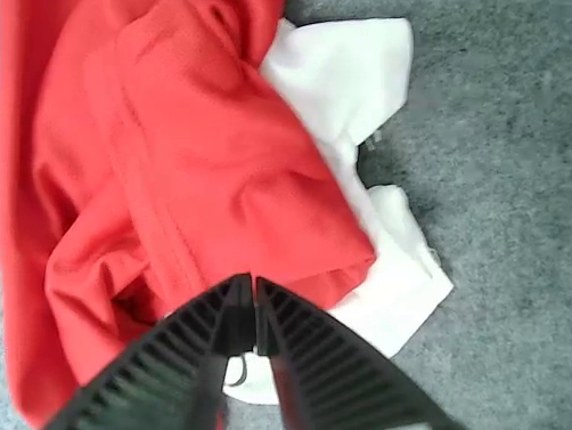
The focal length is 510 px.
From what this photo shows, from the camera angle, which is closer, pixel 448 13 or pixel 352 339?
pixel 352 339

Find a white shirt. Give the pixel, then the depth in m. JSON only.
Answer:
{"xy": [350, 74], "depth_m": 0.214}

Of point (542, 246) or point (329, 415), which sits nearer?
point (329, 415)

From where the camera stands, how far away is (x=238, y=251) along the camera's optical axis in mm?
197

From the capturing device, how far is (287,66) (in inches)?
8.11

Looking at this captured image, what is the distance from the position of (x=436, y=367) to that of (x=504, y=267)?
59mm

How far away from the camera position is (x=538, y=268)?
244 millimetres

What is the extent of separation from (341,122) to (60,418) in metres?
0.16

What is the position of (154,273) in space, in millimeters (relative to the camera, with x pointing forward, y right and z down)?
(221, -57, 25)

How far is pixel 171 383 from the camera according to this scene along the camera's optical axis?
91 millimetres

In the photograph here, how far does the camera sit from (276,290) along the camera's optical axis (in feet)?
0.41

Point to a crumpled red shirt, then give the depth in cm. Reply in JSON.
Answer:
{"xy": [169, 130], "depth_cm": 18.5}

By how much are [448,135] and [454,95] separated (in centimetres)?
1.8

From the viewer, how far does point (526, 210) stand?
240 millimetres

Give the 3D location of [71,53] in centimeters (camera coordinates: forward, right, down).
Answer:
(20.2, -8.5, -6.4)

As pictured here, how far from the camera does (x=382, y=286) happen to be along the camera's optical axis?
0.672 feet

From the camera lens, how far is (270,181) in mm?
191

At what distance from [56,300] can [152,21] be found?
116mm

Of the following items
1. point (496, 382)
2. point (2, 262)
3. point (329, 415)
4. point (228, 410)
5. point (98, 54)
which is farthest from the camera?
point (228, 410)
